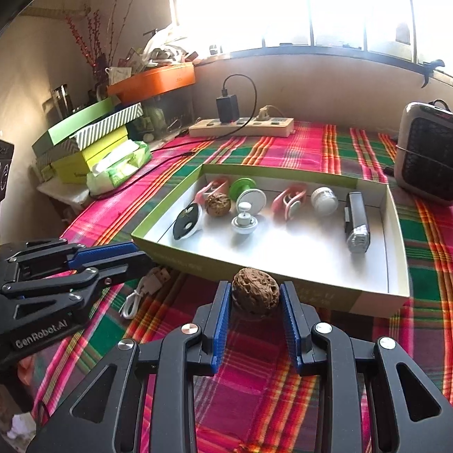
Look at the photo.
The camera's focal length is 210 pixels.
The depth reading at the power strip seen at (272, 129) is 0.415 meters.
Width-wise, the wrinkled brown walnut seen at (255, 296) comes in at 0.026 meters.
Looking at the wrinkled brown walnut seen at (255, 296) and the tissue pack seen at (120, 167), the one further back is the tissue pack.
